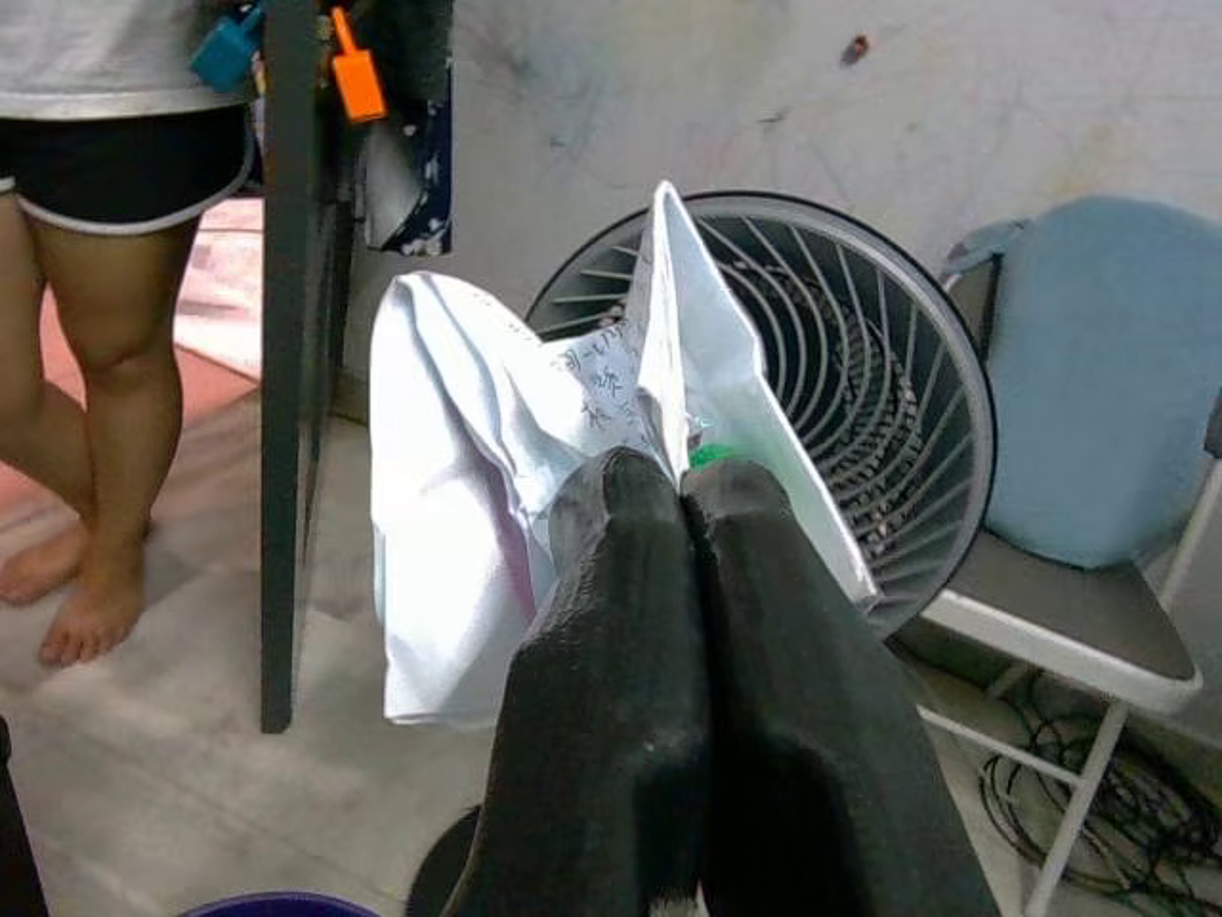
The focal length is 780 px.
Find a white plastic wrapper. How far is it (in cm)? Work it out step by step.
Location: (485, 411)
Edges: (372, 515), (772, 393)
Size in the image = √((772 − 372)² + (515 − 393)²) = 418 px
Actual size ≈ 6.8 cm
Depth = focal length × actual size / size in the image = 780 × 6.8 / 418 = 12.7 cm
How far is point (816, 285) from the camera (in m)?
0.375
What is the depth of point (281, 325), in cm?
68.2
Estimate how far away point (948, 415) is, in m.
0.368
